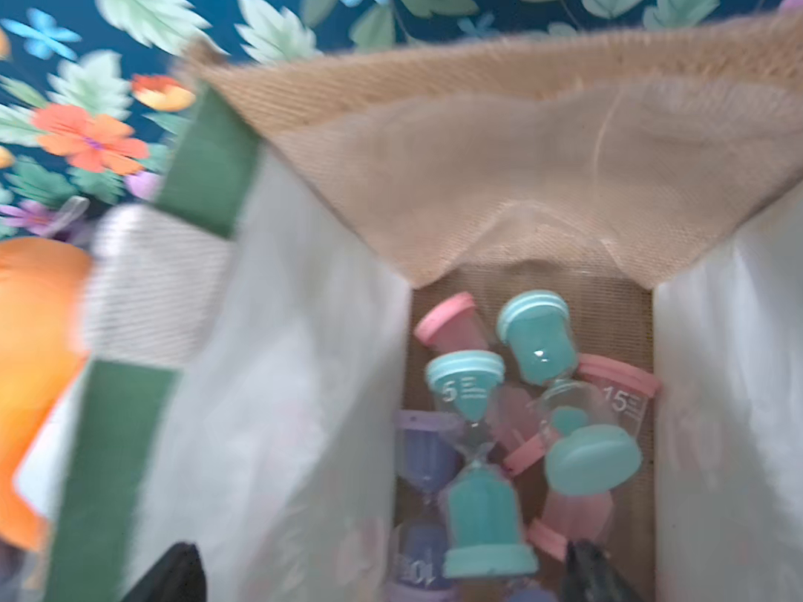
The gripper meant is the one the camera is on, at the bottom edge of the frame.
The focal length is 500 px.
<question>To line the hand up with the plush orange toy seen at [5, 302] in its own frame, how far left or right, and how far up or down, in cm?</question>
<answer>left by 24.3 cm, down by 6.9 cm</answer>
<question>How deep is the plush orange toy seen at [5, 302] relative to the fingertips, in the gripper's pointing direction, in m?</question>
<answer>approx. 0.231 m</answer>
